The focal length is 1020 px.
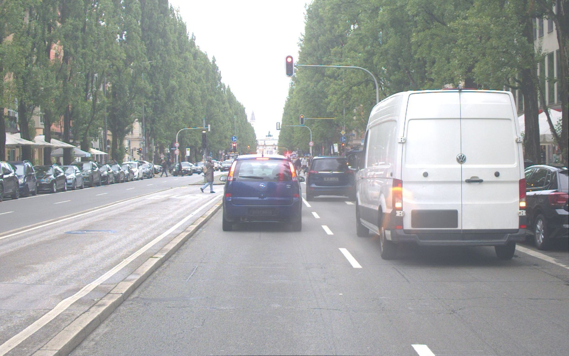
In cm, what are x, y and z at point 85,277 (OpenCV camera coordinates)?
(-236, 122, 1211)

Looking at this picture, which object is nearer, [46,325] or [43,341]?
[43,341]

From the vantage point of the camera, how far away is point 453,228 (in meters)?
14.2

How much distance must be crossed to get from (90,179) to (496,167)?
47.3 meters

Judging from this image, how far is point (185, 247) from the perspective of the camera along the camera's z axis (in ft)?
54.6

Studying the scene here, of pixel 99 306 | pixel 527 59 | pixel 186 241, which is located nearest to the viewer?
pixel 99 306

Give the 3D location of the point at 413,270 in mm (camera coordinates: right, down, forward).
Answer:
(1814, 1317, 14031)

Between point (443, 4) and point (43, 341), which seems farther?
point (443, 4)

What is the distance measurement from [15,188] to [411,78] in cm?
3177

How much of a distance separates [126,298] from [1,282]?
1970 millimetres

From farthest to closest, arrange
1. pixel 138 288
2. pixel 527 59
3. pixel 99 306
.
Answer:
pixel 527 59
pixel 138 288
pixel 99 306

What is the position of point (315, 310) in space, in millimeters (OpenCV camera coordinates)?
(333, 1366, 10296)

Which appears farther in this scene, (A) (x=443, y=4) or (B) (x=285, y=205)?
(A) (x=443, y=4)

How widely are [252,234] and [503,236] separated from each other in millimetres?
7085

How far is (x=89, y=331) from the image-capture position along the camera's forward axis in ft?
27.9

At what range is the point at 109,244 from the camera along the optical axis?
1674 centimetres

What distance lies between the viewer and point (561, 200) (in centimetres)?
1651

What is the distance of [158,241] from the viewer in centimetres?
1753

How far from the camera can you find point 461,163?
14245 millimetres

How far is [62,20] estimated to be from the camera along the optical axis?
7694 cm

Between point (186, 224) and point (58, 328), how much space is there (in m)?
13.1

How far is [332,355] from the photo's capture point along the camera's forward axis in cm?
797

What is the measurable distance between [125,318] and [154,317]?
277 mm
